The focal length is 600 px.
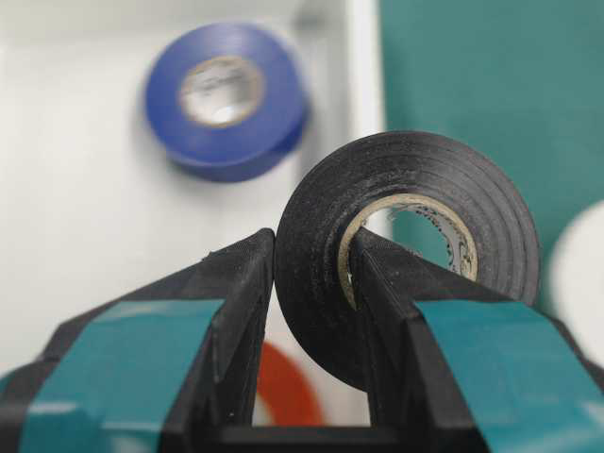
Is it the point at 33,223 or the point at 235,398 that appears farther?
the point at 33,223

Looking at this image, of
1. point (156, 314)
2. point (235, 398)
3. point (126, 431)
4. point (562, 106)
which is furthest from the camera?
point (562, 106)

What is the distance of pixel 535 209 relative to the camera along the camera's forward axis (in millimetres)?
250

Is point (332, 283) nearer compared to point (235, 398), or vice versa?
point (235, 398)

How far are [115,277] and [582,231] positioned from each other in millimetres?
195

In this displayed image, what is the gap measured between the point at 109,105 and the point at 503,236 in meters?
0.223

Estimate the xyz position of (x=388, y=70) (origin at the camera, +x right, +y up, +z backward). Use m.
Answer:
(0.045, 0.072, -0.282)

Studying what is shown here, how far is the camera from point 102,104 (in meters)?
0.302

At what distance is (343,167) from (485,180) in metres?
0.033

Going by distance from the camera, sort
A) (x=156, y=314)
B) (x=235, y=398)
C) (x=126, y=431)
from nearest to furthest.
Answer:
1. (x=126, y=431)
2. (x=156, y=314)
3. (x=235, y=398)

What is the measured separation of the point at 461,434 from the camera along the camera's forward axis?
0.230 ft

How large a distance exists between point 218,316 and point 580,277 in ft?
0.561

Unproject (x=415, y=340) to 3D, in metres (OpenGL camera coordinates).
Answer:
(0.017, -0.017, -0.085)

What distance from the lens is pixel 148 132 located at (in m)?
0.292

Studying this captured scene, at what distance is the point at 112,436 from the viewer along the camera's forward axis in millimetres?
69

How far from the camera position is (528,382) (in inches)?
2.94

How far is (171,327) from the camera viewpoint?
0.292 feet

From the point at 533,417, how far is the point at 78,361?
0.186 feet

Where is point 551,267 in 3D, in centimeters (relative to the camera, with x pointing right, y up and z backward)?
(9.8, -1.7, -22.8)

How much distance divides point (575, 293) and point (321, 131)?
12.6 centimetres

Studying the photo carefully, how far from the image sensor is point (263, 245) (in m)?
0.142

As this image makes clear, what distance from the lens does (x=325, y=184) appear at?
5.71 inches

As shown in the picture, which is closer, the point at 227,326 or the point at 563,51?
the point at 227,326
